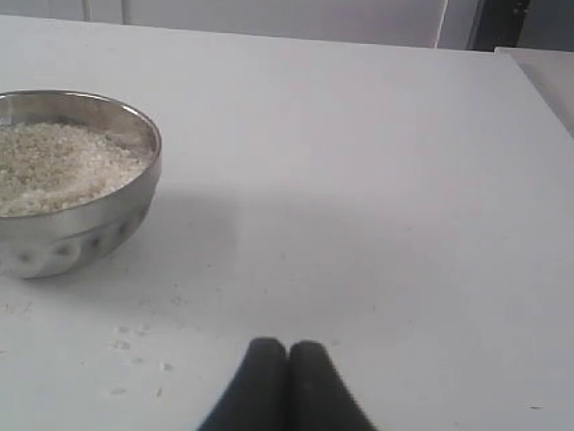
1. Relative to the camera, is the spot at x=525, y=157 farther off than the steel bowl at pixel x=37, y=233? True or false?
True.
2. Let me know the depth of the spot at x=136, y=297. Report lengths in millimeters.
About 387 millimeters.
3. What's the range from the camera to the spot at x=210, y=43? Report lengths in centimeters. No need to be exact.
About 74 centimeters.
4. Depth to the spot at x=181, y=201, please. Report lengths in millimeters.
About 473 millimeters.
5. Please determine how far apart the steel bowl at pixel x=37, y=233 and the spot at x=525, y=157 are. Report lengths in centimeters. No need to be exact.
About 40 centimeters.
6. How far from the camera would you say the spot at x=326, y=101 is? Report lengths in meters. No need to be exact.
About 0.63 meters.
